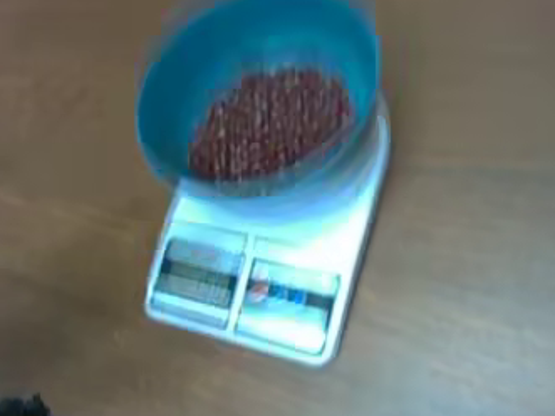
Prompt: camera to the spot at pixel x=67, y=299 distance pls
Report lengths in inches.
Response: 18.3 in or so.

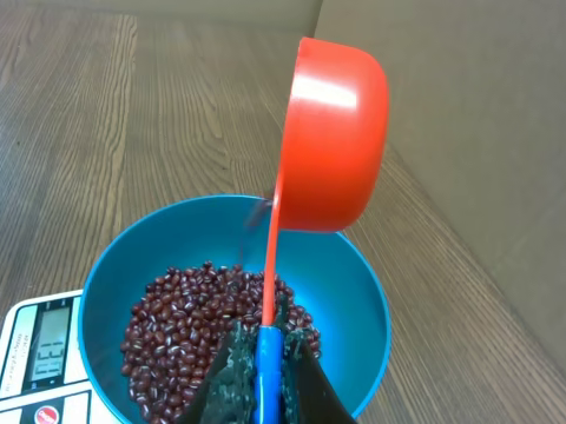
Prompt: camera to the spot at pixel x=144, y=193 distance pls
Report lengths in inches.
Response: 15.9 in or so.

